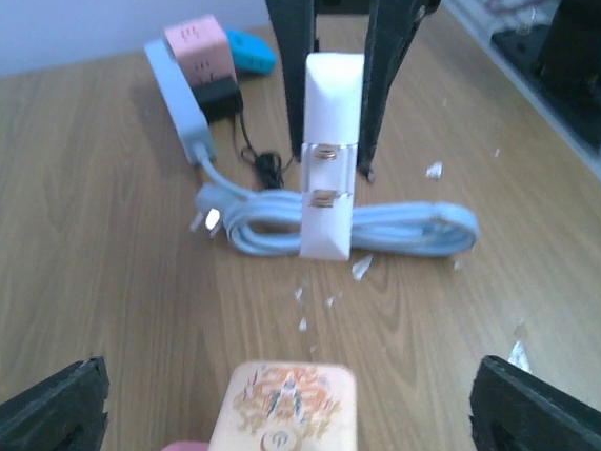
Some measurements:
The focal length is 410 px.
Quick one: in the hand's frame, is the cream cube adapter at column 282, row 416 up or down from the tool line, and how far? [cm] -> down 6.3 centimetres
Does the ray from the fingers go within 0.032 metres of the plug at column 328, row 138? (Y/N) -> N
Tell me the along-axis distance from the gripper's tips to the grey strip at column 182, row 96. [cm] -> 34.6 centimetres
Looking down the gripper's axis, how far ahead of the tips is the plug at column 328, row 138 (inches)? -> 1.9 inches
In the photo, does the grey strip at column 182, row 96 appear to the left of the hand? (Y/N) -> Y
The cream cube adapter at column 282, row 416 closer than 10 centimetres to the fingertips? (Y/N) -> Y
